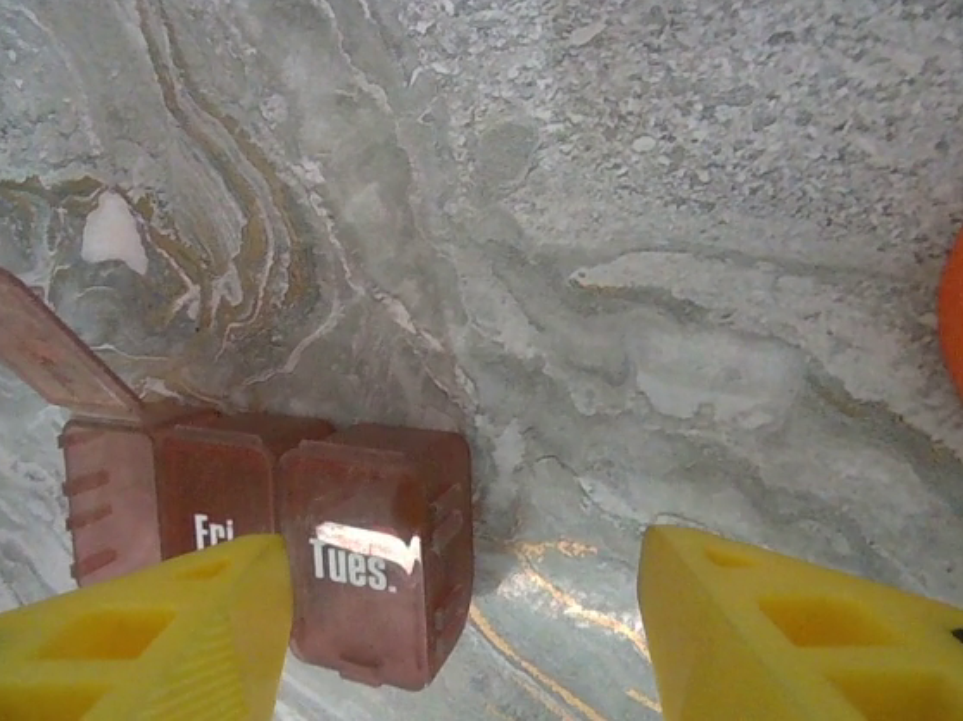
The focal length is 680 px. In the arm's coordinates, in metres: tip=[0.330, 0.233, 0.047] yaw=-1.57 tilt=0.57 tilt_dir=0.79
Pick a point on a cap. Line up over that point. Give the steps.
Cap: pixel (377, 495)
Spot straight below the gripper: (534, 496)
Gap right in the picture ~ -0.018 m
Gap up in the picture ~ 0.005 m
Picture right, in the arm's axes = (cos(yaw), sin(yaw)) = (cos(-1.57), sin(-1.57)) = (0.001, -1.000)
Picture up, in the arm's axes = (-sin(yaw), cos(yaw)) = (1.000, 0.001)
Move = gap right * picture right + gap up * picture up = -0.018 * (0.001, -1.000) + 0.005 * (1.000, 0.001) = (0.005, 0.018) m
Goal = tip + move = (0.330, 0.233) + (0.005, 0.018) = (0.335, 0.251) m
Distance to move = sqrt(0.005**2 + 0.018**2) = 0.019 m
Lined up to begin with (within 0.02 m)? 0.019 < 0.02, so yes
